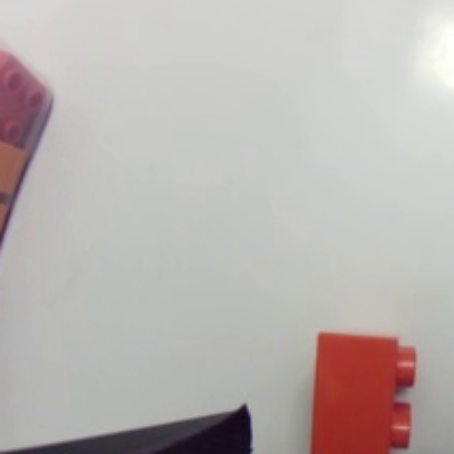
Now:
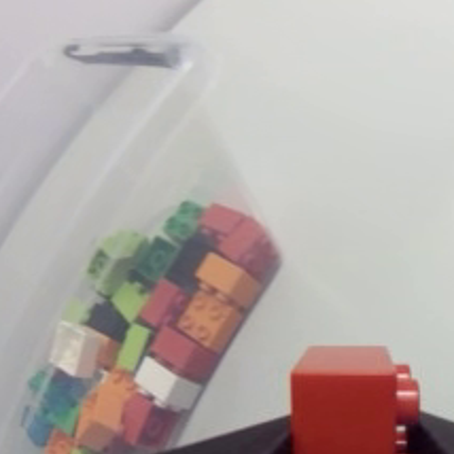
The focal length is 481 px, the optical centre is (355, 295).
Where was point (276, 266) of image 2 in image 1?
[43, 114]
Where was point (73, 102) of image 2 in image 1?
out of view
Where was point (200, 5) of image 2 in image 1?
out of view
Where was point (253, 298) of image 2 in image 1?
[16, 174]
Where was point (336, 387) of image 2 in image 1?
moved
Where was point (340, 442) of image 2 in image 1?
moved
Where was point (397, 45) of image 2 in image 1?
out of view
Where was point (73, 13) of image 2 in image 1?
out of view
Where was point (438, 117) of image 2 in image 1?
out of view
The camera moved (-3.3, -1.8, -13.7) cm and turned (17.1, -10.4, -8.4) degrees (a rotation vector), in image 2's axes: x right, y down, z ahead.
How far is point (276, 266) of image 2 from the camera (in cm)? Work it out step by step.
In image 1: (43, 114)
Lens distortion: too large to triangulate
Estimated depth ≈ 33.4 cm
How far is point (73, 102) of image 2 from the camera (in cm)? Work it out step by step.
In image 1: out of view, so can't triangulate
Estimated depth ≈ 27.7 cm
